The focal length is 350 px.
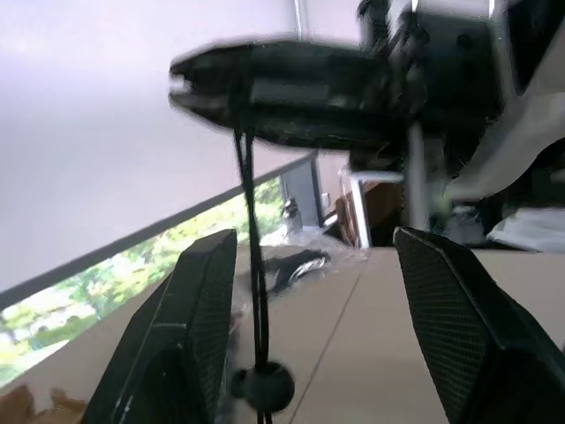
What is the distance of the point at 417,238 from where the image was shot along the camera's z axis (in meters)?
0.090

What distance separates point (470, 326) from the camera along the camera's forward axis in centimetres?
6.4

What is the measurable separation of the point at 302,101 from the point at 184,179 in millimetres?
731

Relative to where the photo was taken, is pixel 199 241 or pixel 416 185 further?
pixel 416 185

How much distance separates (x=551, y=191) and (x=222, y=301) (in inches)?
4.44

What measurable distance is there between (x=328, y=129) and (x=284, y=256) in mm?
529

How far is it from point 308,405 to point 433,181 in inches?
11.69

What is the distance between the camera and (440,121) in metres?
0.108

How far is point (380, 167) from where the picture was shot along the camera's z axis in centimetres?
13.4

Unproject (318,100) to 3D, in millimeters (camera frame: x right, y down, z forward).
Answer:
(11, -36, 109)

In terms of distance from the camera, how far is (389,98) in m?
0.108

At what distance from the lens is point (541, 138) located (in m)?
0.102

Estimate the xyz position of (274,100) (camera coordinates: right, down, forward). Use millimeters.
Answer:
(-3, -35, 109)

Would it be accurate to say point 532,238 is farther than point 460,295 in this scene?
Yes

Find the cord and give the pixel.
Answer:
(256, 266)

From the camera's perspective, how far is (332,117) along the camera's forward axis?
11.2 centimetres

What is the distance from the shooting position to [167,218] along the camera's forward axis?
774 millimetres

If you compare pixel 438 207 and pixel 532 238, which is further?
pixel 532 238
